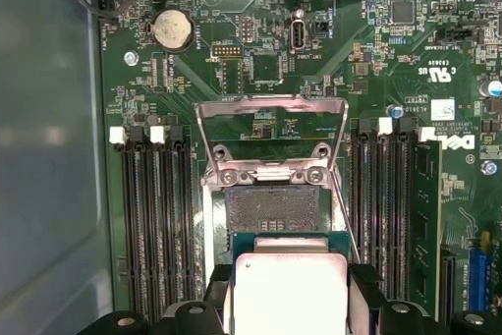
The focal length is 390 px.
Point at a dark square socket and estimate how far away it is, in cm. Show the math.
Location: (271, 208)
Edges: (226, 208), (317, 208)
Size in pixels = 317 - 226 = 91 px
Physical size ≈ 5.0 cm
Distance from the camera = focal length · physical size / size in pixels = 390 · 5.0 / 91 = 21.4 cm
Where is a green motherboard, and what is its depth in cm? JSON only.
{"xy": [251, 56], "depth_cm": 21.3}
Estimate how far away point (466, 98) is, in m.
0.216
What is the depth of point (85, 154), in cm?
19.9
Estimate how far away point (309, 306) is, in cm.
14.8
